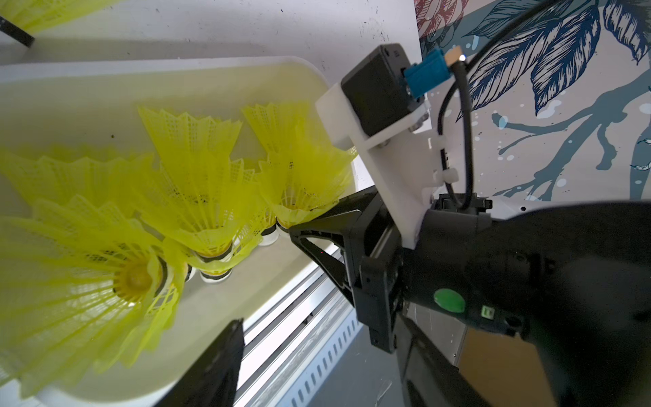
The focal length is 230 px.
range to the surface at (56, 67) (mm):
98
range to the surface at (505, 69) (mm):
531
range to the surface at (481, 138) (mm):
609
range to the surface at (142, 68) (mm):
119
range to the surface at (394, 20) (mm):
458
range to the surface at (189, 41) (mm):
194
